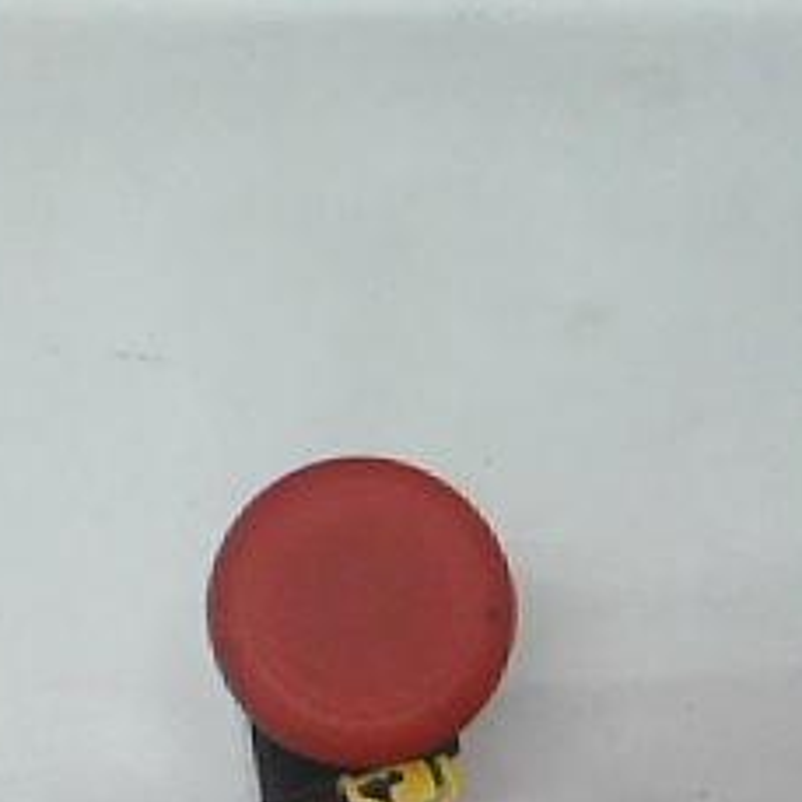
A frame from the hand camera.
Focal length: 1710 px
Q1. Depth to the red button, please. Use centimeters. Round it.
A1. 21 centimetres

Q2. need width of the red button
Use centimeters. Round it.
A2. 4 centimetres

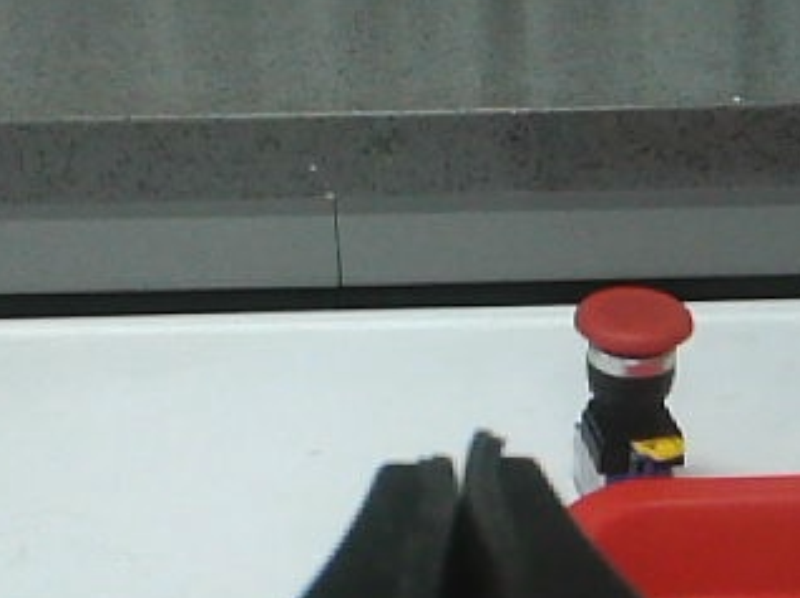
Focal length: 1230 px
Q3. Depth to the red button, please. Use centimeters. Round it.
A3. 39 centimetres

